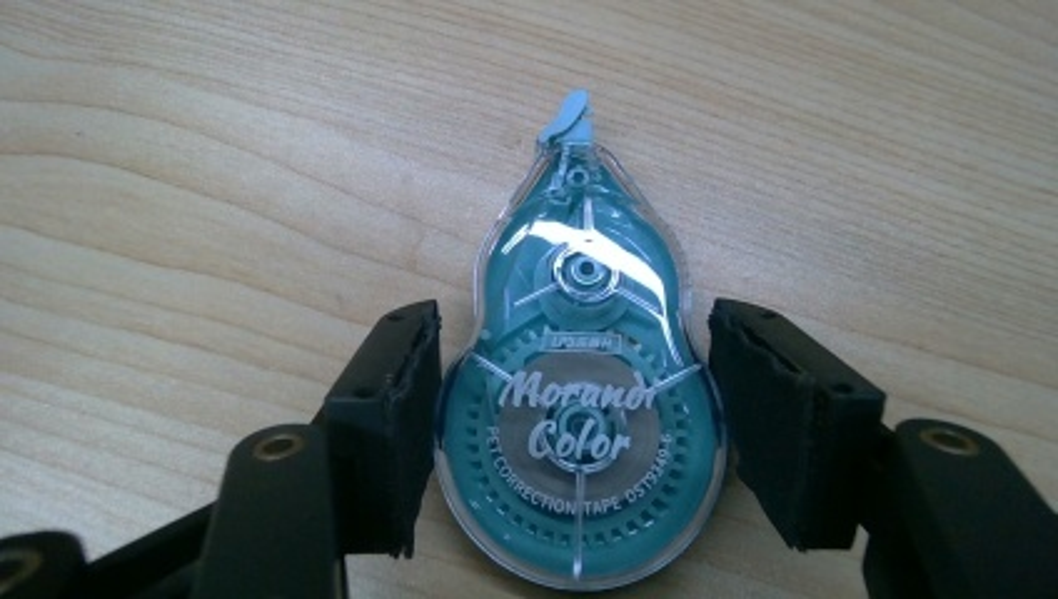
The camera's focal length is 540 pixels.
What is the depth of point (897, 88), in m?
0.131
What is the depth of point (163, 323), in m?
0.115
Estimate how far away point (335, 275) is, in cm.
11.8
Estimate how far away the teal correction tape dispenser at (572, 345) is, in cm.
8.7
